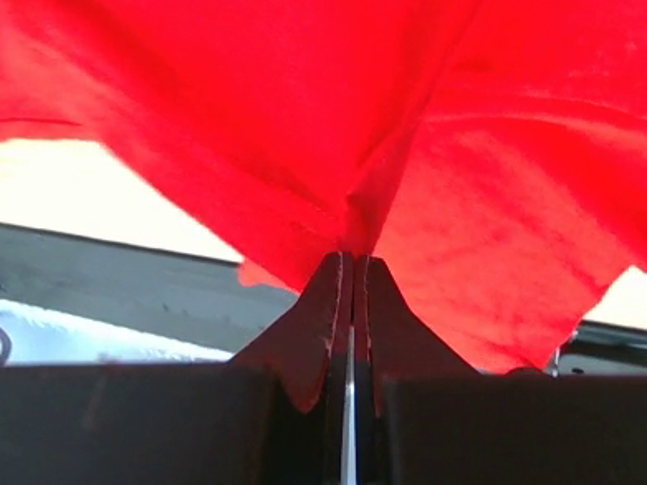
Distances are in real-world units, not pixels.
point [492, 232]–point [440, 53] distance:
10.0 centimetres
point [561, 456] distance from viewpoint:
3.2 centimetres
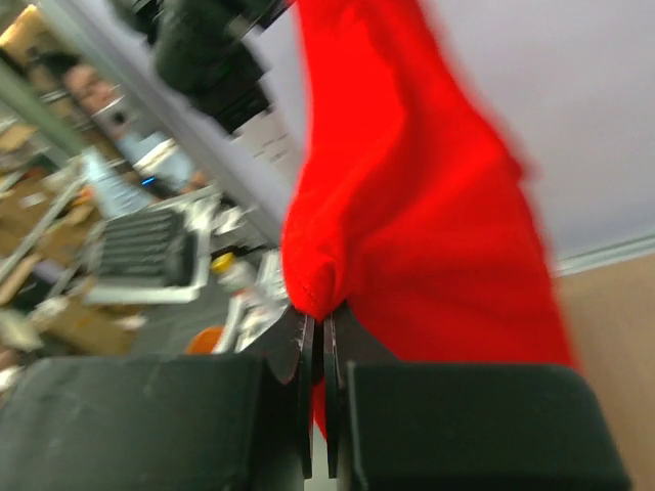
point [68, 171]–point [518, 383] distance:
406.7 centimetres
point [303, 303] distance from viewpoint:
11.6 centimetres
